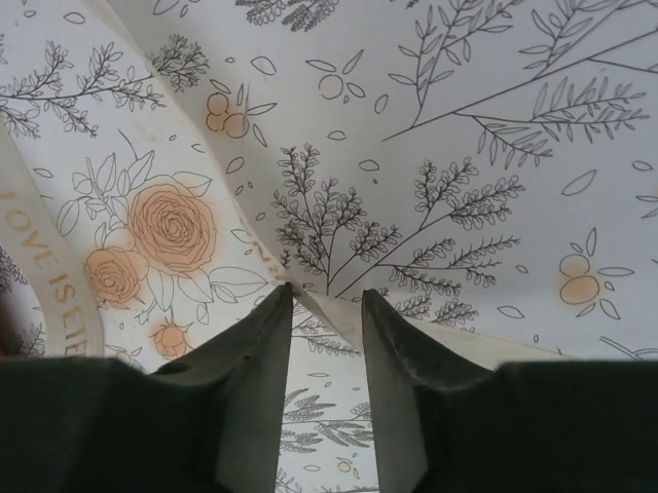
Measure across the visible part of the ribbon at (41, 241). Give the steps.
Physical span ≈ 2.5 cm
Edges: (9, 255), (60, 234)
Span in pixels = sqrt((60 - 9)^2 + (255 - 234)^2) = 55 px
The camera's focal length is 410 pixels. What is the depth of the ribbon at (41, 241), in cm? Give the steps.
Depth = focal length * physical span / span in pixels = 410 * 2.5 / 55 = 18.6 cm
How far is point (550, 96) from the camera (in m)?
0.124
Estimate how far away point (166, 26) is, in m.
0.137
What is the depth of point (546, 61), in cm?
12.1
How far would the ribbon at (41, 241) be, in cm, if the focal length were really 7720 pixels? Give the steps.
Depth = focal length * physical span / span in pixels = 7720 * 2.5 / 55 = 350.9 cm
